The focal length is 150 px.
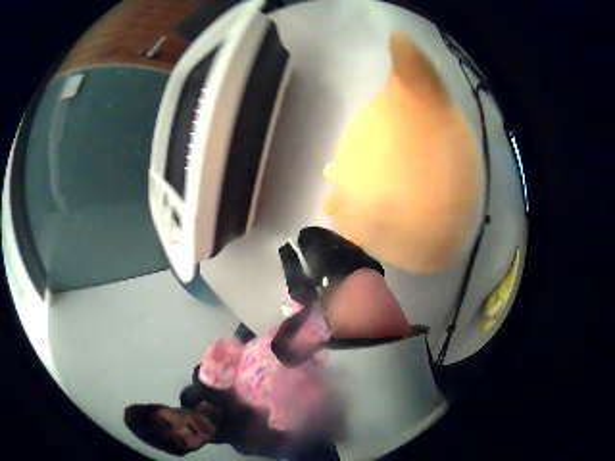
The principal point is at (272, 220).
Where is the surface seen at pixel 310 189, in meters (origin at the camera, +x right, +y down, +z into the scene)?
(0.041, -0.034, 0.158)

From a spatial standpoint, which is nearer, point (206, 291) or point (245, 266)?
point (245, 266)

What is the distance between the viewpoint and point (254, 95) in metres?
0.105

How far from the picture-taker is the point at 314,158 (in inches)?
5.84

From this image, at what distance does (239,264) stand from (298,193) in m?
0.174

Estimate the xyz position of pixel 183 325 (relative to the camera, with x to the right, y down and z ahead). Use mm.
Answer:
(-665, 786, 847)

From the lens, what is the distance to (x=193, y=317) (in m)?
0.935

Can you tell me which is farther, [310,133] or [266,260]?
[266,260]

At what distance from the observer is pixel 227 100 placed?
77 mm

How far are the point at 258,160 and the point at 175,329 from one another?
127.9 cm

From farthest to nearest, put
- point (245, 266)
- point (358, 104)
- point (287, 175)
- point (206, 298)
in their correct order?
point (206, 298), point (245, 266), point (287, 175), point (358, 104)

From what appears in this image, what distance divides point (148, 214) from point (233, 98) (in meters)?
1.232

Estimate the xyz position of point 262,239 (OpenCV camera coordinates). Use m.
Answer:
(-0.015, 0.027, 0.217)

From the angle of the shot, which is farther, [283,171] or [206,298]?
[206,298]

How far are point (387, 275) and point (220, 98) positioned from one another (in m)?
0.200

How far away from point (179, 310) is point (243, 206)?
4.224ft

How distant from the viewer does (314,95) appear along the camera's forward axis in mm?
131

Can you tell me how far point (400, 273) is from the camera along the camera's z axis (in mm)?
110

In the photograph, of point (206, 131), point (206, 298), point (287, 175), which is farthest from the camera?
point (206, 298)

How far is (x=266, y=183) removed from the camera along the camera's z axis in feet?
0.638

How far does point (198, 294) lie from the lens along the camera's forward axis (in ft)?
3.184

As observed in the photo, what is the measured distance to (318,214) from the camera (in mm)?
158

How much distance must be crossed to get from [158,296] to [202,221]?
1395mm
